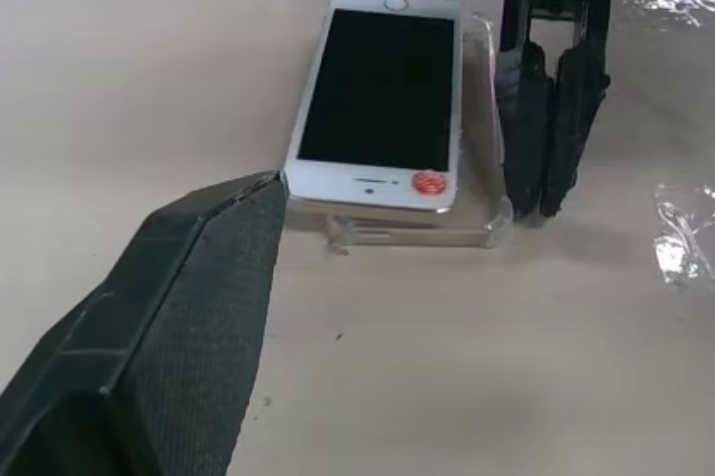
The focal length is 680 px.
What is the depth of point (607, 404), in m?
0.178
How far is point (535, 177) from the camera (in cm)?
21.7
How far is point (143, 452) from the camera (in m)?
0.060
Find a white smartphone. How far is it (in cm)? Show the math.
Position in the image: (377, 124)
Edge pixels: (305, 93), (459, 106)
Apparent span = √((459 - 305)² + (106 - 93)²) = 155 px
Real span ≈ 5.4 cm
Depth = focal length × real span / apparent span = 680 × 5.4 / 155 = 23.7 cm
